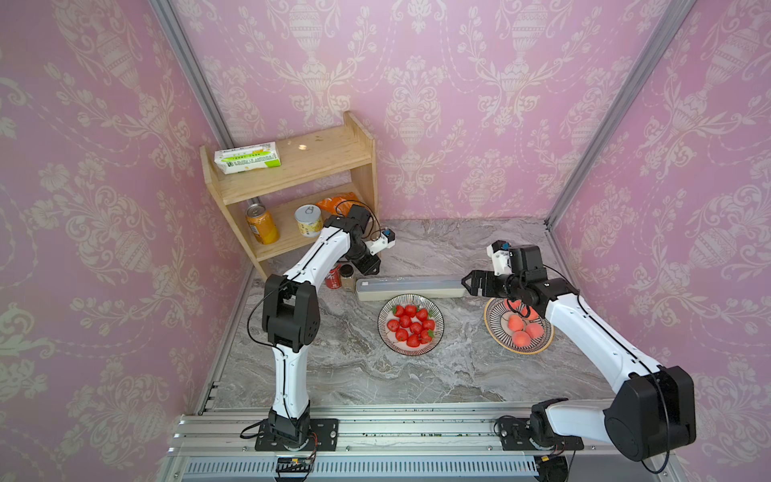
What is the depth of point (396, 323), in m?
0.91
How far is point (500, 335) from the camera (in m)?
0.91
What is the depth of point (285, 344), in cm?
57.5
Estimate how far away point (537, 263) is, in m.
0.65
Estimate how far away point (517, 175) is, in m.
1.09
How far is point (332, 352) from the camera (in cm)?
89.2
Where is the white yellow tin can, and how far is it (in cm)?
(308, 217), 86.4 cm
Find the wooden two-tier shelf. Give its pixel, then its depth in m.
(280, 197), 1.170 m
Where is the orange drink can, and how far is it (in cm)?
(261, 222), 80.1 cm
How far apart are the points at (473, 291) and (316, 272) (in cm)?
40.3
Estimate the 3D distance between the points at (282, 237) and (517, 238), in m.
0.87
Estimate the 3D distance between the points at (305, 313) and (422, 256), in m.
0.65
